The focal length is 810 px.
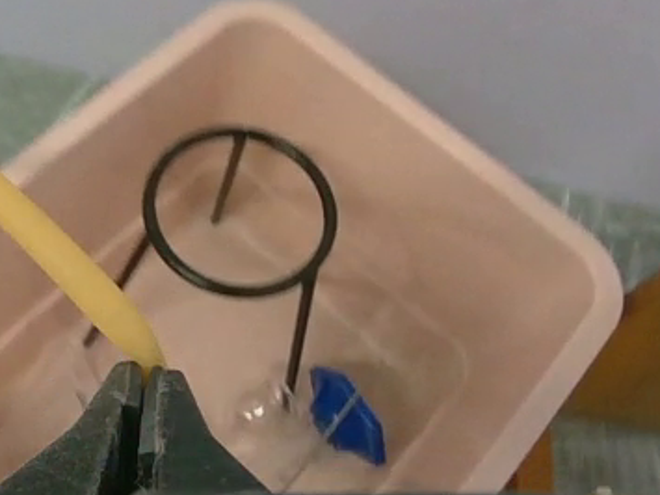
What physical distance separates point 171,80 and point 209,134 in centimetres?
2.8

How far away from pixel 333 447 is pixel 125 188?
0.17 metres

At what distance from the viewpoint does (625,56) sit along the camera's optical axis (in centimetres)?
46.8

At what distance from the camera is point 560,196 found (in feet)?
1.83

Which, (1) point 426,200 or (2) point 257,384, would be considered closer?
(1) point 426,200

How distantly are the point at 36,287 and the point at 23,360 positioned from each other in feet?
0.17

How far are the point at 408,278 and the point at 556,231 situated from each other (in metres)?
0.09

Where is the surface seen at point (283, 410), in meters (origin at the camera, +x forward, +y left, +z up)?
(0.429, 0.026, -0.087)

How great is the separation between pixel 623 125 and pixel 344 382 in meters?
0.24

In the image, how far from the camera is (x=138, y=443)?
10.6 centimetres

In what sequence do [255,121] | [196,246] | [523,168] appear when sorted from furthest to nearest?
[523,168], [196,246], [255,121]

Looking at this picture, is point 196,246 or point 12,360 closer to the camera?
point 12,360

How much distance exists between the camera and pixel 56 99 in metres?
0.49

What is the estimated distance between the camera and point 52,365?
40.6cm

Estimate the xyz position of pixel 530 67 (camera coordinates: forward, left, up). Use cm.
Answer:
(47.9, -10.7, 9.9)

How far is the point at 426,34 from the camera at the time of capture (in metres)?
0.47

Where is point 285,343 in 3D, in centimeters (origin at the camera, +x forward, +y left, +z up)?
(44.8, 2.6, -5.3)

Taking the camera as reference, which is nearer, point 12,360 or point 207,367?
point 12,360

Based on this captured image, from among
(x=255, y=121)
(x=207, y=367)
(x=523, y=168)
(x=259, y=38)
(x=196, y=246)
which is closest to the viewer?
(x=259, y=38)

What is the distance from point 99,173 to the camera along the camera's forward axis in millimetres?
340

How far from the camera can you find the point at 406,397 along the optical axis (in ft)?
1.45

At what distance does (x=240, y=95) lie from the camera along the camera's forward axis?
382 millimetres

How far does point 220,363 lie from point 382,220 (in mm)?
116
